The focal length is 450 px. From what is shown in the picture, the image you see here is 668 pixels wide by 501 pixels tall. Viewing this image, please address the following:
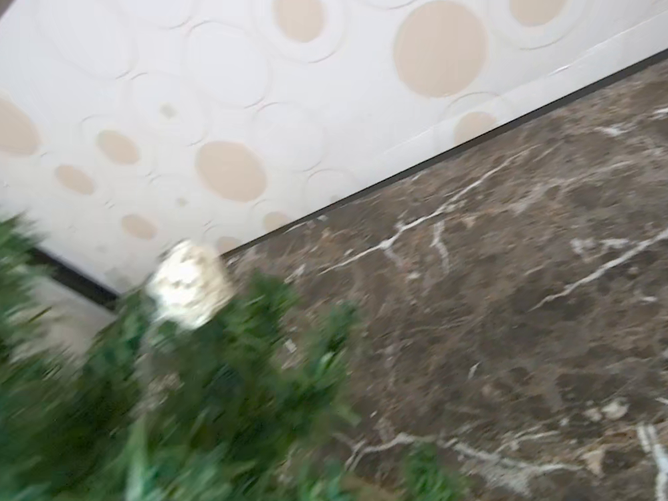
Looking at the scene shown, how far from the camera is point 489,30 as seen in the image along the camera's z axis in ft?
1.565

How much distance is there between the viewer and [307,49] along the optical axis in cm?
52.4

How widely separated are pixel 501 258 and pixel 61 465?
368mm

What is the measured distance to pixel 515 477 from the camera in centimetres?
30.7

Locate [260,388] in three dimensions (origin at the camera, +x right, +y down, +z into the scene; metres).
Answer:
(-0.031, 0.057, 0.199)

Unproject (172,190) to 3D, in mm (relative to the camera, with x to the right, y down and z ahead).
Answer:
(-245, -85, 718)

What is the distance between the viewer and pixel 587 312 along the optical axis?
0.337 m

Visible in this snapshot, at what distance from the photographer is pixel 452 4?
0.464m

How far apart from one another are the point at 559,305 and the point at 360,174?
35.4 centimetres

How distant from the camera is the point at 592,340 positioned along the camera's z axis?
0.324 meters

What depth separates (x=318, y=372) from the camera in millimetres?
207

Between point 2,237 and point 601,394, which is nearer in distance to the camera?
point 2,237

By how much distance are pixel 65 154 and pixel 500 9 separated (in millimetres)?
615

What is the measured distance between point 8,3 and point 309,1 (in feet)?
1.090

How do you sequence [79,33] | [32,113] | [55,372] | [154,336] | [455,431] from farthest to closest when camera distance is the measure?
[32,113] > [79,33] > [455,431] > [154,336] > [55,372]

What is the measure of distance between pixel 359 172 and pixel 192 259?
484 millimetres

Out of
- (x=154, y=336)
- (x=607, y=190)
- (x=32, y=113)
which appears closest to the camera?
(x=154, y=336)

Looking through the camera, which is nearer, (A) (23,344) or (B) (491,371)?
(A) (23,344)

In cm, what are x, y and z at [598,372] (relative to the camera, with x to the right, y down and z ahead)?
(19.4, 8.3, 30.9)

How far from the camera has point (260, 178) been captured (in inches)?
26.63

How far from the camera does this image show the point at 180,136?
0.641 meters

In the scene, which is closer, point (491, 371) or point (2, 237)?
point (2, 237)

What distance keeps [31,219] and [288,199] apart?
17.90 inches
